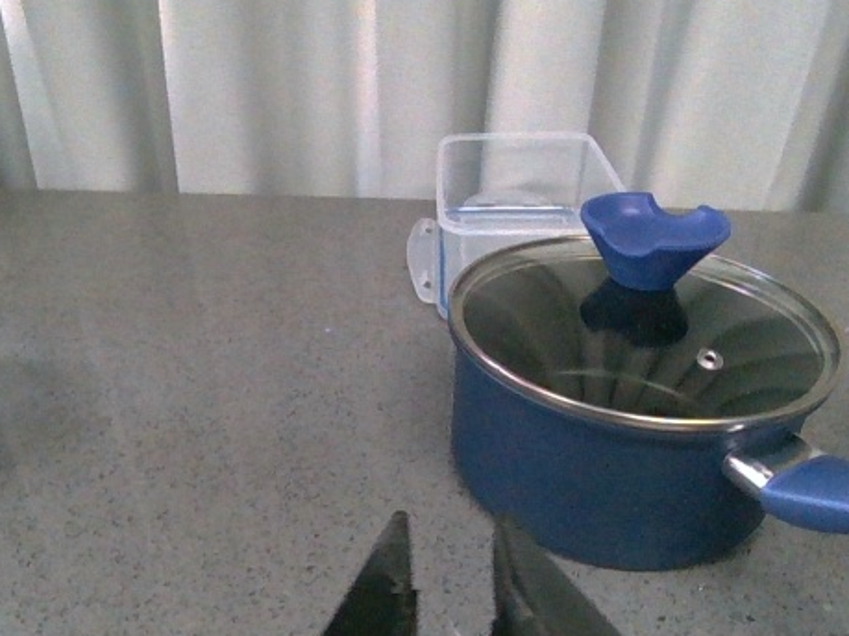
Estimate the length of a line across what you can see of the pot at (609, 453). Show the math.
Actual size ≈ 15.5 cm
Opposite edges: (704, 561), (712, 211)
Size in pixels = √((712 − 704)² + (561 − 211)²) = 350 px
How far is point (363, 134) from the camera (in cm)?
71.5
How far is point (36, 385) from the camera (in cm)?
46.0
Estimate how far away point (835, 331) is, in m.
0.327
